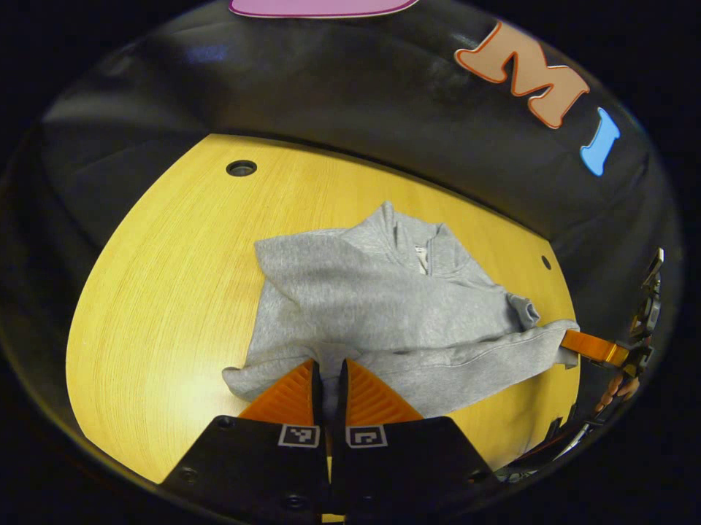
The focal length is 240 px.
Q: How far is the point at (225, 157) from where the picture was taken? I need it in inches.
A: 13.7
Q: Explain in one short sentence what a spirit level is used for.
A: A spirit level is used to check whether a surface is perfectly horizontal or vertical.
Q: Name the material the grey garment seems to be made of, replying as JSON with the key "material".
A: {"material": "fabric"}
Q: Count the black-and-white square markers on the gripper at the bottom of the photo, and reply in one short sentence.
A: There are two black-and-white square markers on the gripper.
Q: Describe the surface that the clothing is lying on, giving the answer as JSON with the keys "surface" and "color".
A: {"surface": "wood-grain tabletop", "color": "light yellow-brown"}
